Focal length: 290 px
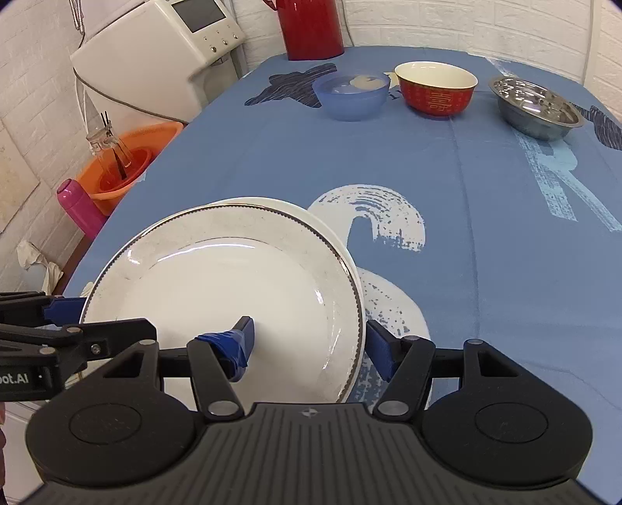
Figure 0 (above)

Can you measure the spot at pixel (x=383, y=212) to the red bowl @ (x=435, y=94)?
Roughly 0.178 m in a straight line.
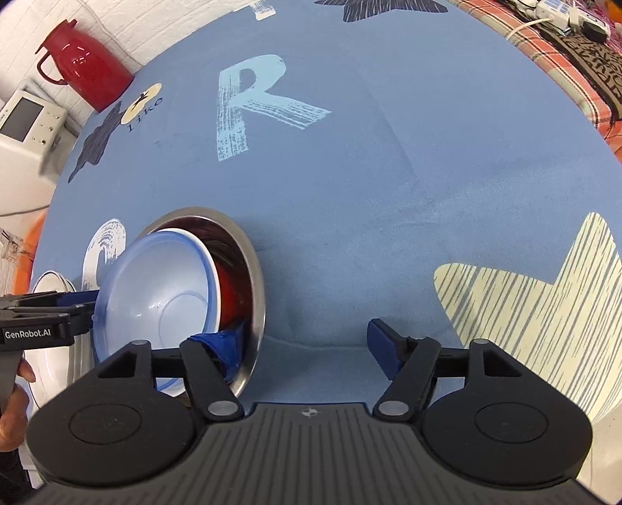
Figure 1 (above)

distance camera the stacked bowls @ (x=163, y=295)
Around 0.168 m.
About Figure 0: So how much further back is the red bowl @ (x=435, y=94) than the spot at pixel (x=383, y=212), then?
Something like 0.039 m.
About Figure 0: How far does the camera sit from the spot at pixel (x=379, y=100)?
It's about 0.323 m away.
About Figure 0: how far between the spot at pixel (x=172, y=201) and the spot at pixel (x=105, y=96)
Just about 0.654 m.
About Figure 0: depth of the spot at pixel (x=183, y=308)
The spot at pixel (x=183, y=308) sits about 0.163 m away.
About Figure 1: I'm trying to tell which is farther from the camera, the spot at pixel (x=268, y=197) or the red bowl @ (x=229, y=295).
That's the spot at pixel (x=268, y=197).
